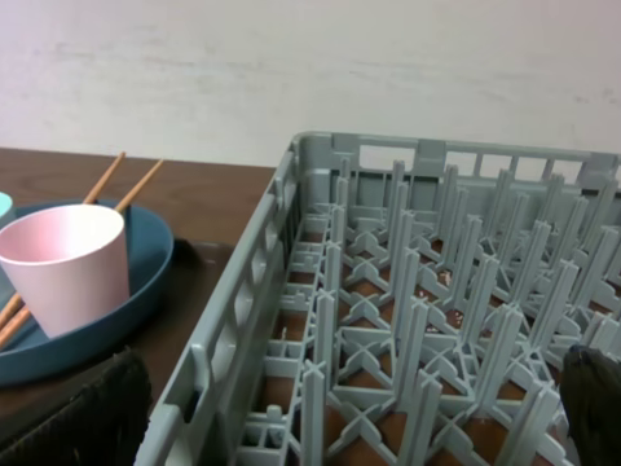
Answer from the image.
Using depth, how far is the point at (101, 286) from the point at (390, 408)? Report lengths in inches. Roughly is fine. 8 inches
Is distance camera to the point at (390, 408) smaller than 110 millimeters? No
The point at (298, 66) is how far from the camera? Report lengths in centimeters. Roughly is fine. 55 centimeters
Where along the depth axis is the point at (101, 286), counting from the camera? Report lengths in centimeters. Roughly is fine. 29 centimeters
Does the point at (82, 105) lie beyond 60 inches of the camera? No
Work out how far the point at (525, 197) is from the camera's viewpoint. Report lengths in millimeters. 412 millimeters
